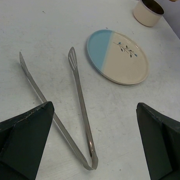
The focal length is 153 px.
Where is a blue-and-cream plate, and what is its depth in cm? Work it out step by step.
Pixel: (122, 64)
Edge pixels: (89, 37), (145, 78)
Span in pixels = √((145 − 89)² + (78 − 37)²) = 69 px
True span ≈ 20.7 cm
Depth = focal length × true span ÷ span in pixels = 153 × 20.7 ÷ 69 = 45.9 cm
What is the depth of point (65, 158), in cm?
27.7
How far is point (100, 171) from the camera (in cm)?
28.9
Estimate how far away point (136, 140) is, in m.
0.352
